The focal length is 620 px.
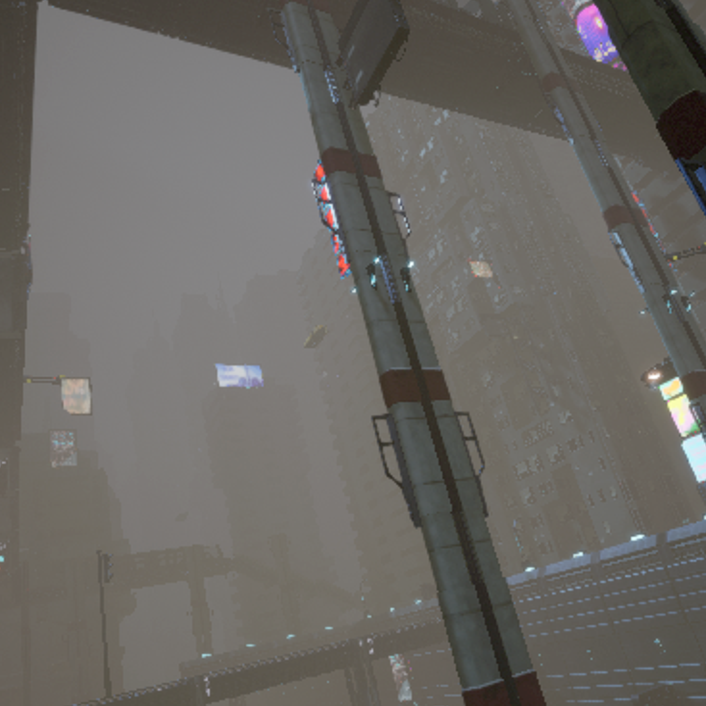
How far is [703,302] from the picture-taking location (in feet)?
182

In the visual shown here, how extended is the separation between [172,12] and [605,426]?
53873 millimetres

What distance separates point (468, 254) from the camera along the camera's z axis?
262 feet

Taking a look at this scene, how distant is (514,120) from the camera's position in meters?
42.6

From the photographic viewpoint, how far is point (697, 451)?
27.0m

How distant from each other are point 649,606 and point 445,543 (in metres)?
32.8

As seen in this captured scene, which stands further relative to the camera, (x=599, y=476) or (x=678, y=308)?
(x=599, y=476)

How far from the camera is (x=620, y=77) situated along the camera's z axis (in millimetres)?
42523

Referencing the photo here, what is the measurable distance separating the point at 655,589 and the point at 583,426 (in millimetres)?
24629

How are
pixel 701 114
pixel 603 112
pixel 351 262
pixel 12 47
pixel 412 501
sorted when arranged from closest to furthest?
pixel 701 114 → pixel 412 501 → pixel 351 262 → pixel 12 47 → pixel 603 112

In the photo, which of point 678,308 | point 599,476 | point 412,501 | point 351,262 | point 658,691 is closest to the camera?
point 412,501

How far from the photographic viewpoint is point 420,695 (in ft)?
209

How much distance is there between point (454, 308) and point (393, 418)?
61.5 meters

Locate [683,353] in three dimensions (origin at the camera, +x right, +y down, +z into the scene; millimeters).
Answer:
(14365, 82, 27026)

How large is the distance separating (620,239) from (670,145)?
19.8 meters

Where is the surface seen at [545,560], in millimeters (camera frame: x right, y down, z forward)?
(21487, 23367, 67902)

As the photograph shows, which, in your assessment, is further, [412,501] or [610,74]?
[610,74]

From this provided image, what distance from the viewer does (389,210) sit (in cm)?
2251

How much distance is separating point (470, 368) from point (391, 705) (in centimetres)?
4138

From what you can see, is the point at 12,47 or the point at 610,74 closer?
the point at 12,47

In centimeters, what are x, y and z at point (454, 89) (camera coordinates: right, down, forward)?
(626, -1608, 3898)

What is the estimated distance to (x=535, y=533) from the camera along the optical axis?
69293 mm

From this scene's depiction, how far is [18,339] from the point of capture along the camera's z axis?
4598 centimetres
